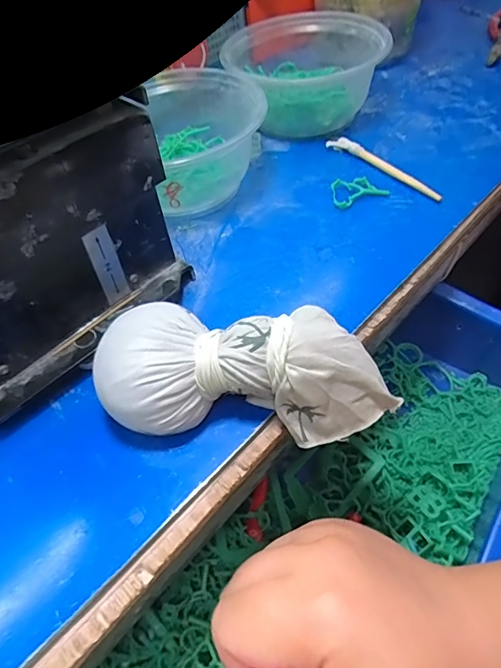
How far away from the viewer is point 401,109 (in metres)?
0.408

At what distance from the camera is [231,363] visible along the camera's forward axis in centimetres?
21.4

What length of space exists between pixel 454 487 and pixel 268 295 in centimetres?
19.8

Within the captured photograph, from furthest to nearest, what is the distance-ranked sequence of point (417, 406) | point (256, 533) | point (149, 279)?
point (417, 406), point (256, 533), point (149, 279)

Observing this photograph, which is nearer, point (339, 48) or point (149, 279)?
point (149, 279)

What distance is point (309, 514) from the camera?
0.331 meters

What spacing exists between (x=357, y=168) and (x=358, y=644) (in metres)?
0.315

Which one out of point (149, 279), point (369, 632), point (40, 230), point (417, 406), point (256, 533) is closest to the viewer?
point (369, 632)

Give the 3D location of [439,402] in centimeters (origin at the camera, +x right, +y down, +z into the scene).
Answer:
(15.3, 5.6, 38.0)

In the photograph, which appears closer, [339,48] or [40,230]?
[40,230]

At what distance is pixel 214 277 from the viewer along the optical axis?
301 millimetres

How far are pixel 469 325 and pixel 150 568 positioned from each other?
28.6 cm

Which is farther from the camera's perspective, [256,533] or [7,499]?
[256,533]

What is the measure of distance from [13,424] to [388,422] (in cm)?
26.9

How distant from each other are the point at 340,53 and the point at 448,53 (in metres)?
0.130

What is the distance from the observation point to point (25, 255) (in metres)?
0.211

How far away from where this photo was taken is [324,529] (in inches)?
7.27

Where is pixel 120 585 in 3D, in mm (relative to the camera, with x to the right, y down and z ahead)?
(-56, 107, 199)

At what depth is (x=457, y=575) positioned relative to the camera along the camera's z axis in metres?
0.187

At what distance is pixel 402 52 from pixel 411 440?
1.246 ft

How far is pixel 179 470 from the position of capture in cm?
22.4

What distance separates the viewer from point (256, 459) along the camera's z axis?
0.752 ft

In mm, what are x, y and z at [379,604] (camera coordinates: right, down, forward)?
(41, 87, 151)
